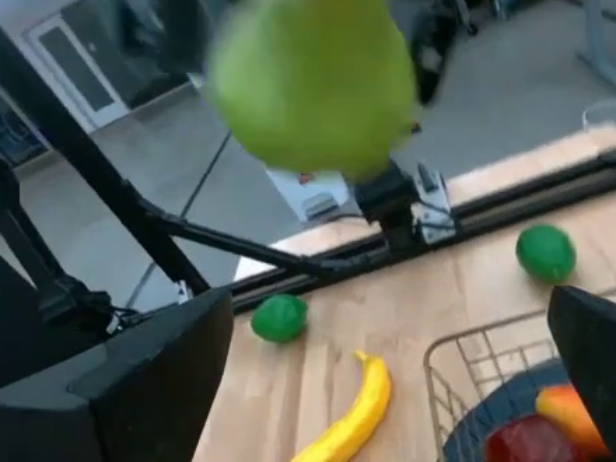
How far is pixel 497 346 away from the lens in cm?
51.6

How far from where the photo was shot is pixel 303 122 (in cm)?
15.7

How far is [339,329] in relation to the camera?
2.184 ft

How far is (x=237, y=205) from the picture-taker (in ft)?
10.838

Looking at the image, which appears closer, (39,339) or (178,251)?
(178,251)

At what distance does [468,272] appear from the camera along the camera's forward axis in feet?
2.061

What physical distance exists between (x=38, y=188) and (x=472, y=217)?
6029 millimetres

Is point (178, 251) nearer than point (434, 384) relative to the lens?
No

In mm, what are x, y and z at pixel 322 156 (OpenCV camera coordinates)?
(6, -27, 162)

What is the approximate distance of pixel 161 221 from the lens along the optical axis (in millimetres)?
710

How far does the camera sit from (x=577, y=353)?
0.297ft

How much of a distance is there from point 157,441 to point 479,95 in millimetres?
3254

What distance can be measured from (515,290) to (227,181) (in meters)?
3.373

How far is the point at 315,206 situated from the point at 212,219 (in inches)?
38.44

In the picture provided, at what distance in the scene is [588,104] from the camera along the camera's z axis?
2.289 metres

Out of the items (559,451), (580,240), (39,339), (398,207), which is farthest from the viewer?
(39,339)

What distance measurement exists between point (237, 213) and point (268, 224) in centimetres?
42.7

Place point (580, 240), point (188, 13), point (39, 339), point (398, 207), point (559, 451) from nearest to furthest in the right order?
point (188, 13)
point (559, 451)
point (580, 240)
point (398, 207)
point (39, 339)

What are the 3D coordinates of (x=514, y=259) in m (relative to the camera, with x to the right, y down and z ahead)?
(0.287, 0.040, 0.605)

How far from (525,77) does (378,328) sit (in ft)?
9.321

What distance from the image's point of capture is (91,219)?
175.46 inches

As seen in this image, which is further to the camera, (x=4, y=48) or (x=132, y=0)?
(x=4, y=48)

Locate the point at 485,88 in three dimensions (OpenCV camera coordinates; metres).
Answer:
(1.216, -0.975, 2.995)
